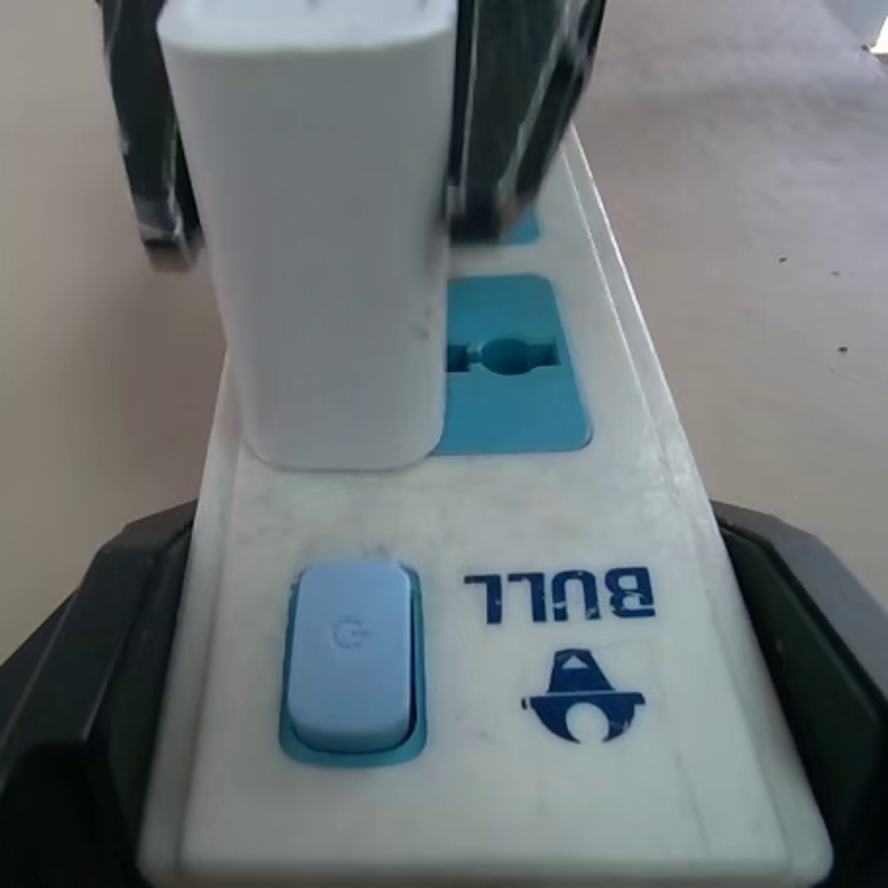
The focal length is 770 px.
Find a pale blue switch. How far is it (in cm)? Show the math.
Pixel: (351, 640)
Edges: (349, 563), (349, 753)
Size in the image = 753 - 563 = 190 px
Physical size ~ 1.8 cm
Depth = focal length * physical size / size in the image = 770 * 1.8 / 190 = 7.3 cm
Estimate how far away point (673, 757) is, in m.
0.07
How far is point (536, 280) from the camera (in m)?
0.11
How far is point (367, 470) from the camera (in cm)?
9.0
